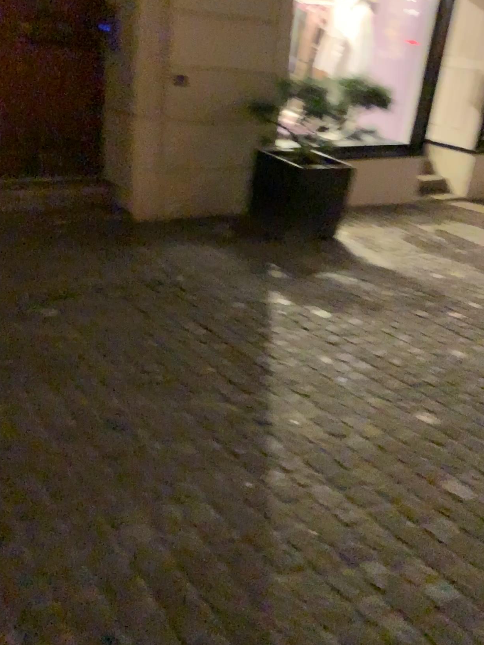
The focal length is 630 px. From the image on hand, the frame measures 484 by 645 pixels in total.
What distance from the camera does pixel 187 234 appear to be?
4.99m

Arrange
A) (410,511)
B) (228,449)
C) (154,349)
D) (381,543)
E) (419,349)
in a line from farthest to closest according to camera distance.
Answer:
(419,349) > (154,349) > (228,449) > (410,511) > (381,543)

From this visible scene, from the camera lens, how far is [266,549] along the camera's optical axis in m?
1.78

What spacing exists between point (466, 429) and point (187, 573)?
1.39m

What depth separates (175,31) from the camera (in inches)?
183

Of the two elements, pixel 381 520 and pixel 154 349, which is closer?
pixel 381 520

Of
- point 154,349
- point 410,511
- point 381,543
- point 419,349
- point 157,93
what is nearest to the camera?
point 381,543

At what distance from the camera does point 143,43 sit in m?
4.54

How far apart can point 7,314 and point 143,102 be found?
2.23 metres

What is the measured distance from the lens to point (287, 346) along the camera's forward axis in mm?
3183

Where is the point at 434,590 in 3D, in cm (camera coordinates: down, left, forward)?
(73, -52, 170)

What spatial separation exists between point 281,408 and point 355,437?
331 millimetres

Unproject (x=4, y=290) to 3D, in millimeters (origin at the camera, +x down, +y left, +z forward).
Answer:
(-179, 1341, 3525)

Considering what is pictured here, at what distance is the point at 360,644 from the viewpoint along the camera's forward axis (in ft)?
4.96

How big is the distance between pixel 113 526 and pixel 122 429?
1.76ft

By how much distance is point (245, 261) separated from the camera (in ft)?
14.9

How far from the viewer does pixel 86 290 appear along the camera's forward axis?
11.9ft

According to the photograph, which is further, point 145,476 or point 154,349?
point 154,349

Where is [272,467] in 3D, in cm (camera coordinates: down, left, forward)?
(50, -11, 217)

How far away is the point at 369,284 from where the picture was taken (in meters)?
4.33

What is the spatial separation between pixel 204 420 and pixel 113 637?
104cm

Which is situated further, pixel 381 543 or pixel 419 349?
pixel 419 349

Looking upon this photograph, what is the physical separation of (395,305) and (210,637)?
2.83 metres
